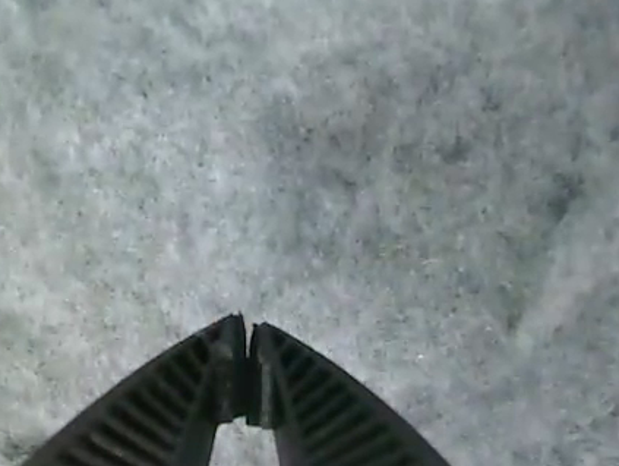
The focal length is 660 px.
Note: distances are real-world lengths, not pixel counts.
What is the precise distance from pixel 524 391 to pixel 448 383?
0.051 feet

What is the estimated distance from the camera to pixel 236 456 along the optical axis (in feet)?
0.483

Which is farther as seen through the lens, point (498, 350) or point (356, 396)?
point (498, 350)

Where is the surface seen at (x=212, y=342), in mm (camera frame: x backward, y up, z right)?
(-118, -20, -17)

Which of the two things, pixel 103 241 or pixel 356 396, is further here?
pixel 103 241

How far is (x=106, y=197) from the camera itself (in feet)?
0.466

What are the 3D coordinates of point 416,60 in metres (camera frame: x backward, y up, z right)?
(-0.133, 0.035, 0.021)

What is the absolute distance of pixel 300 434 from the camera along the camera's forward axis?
98mm

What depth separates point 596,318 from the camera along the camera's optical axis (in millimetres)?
135

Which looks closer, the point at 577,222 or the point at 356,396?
the point at 356,396

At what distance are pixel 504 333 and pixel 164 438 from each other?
7.5cm

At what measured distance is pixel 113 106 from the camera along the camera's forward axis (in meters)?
0.139

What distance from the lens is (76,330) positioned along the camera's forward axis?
14.7 cm

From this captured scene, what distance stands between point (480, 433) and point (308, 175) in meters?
0.066

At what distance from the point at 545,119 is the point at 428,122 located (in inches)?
0.89

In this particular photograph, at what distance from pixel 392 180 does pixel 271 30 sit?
0.130 feet

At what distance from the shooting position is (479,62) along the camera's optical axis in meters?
0.132

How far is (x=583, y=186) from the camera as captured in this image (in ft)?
0.435

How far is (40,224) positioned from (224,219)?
0.135 ft

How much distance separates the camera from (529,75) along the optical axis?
0.431 ft

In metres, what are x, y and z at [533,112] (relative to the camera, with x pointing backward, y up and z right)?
(-0.132, 0.024, 0.044)
